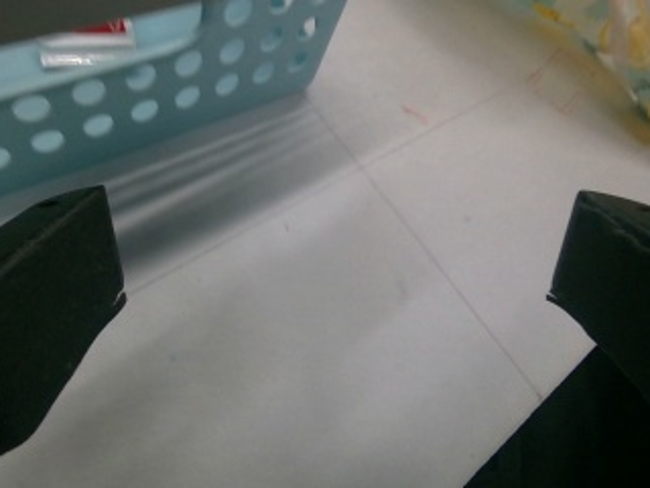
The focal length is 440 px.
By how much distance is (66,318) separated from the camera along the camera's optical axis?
7.1cm

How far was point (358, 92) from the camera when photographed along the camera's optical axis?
198 millimetres

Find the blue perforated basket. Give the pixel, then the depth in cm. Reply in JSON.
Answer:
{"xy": [7, 131], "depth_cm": 11.5}

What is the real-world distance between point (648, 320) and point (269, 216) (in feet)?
0.388

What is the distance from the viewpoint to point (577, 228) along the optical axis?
0.080 m

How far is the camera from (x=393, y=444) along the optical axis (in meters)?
0.140

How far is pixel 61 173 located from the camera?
14.5 centimetres

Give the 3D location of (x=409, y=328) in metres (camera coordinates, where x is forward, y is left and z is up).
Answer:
(0.158, -0.030, -0.030)

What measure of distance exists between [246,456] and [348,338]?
0.160 ft

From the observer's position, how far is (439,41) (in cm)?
22.7

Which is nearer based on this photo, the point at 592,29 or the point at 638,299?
the point at 638,299

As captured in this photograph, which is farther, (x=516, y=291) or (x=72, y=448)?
(x=516, y=291)

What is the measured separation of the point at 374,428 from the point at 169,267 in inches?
3.32

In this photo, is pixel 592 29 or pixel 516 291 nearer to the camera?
pixel 516 291

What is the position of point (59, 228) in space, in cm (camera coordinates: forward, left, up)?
(6.8, 4.2, 0.2)

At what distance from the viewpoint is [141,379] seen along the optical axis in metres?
0.128

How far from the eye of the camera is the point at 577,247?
0.080 m

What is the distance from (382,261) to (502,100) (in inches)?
4.55
